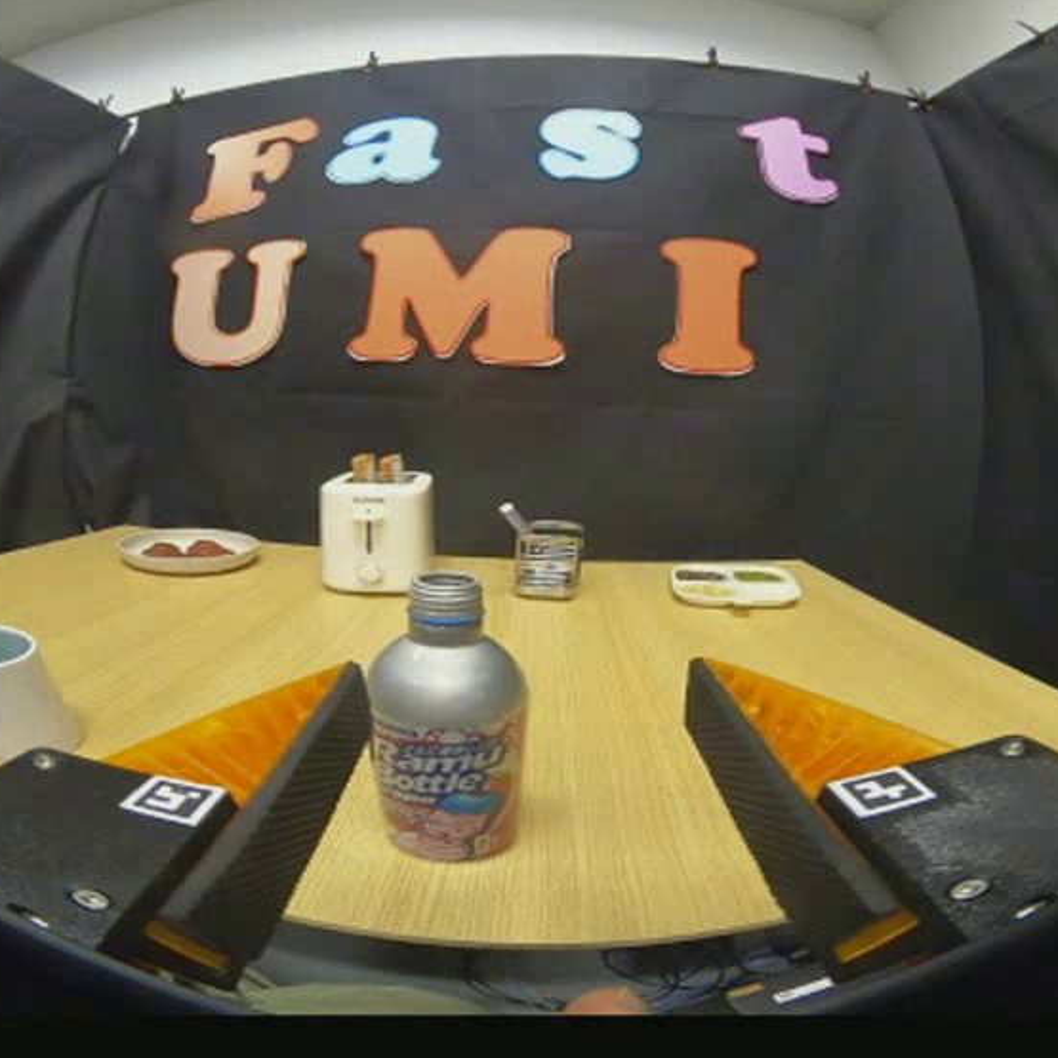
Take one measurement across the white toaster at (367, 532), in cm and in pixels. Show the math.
Physical span: about 14.2 cm
Edge pixels: (321, 532), (431, 532)
Apparent span = 431 - 321 = 110 px
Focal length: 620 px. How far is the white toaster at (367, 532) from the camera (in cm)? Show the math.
Distance from the camera = focal length * physical span / apparent span = 620 * 14.2 / 110 = 80.0 cm
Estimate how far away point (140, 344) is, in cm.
104.7
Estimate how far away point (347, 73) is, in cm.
99.8
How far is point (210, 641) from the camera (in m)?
0.534
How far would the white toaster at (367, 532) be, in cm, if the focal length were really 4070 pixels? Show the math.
Distance from the camera = focal length * physical span / apparent span = 4070 * 14.2 / 110 = 525.4 cm
